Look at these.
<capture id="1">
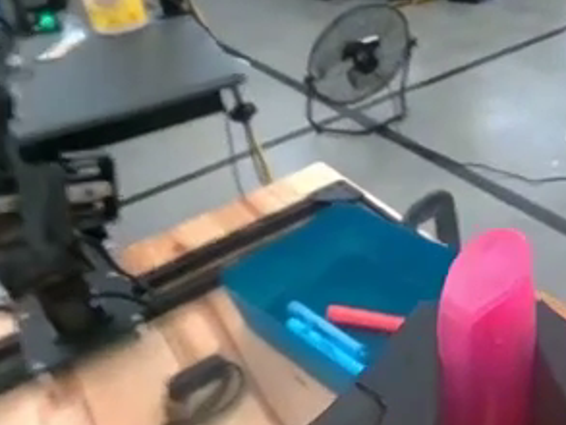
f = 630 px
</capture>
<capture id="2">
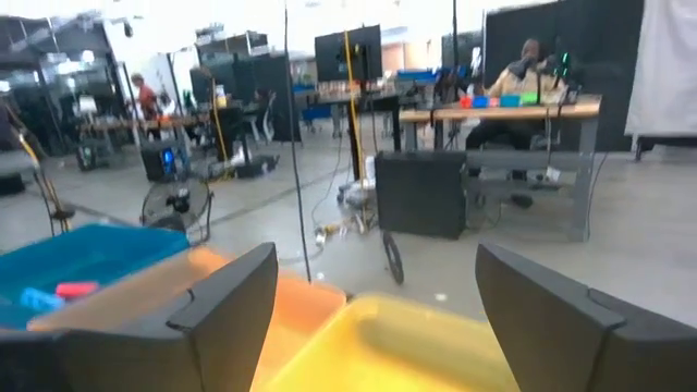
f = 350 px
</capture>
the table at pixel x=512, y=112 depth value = 2.206 metres
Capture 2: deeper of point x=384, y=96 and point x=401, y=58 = point x=401, y=58
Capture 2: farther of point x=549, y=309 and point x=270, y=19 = point x=270, y=19
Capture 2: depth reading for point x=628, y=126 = 3.672 metres
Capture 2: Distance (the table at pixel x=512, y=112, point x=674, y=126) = 2.563 metres
